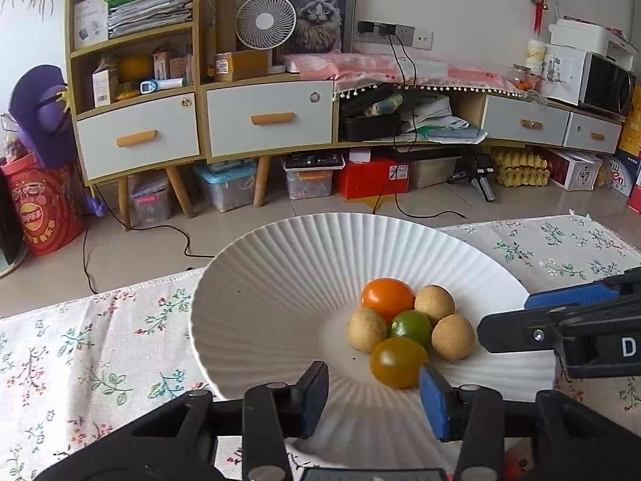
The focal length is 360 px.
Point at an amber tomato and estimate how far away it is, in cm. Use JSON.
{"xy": [399, 362], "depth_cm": 18.3}
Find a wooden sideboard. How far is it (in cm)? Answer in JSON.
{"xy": [268, 117], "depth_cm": 87.1}
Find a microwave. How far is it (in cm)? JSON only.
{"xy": [604, 84], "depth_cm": 114.0}
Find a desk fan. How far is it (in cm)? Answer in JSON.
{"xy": [265, 16], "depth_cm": 78.0}
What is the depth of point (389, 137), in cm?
104.2
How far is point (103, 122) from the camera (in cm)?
67.4
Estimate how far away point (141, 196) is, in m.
0.89
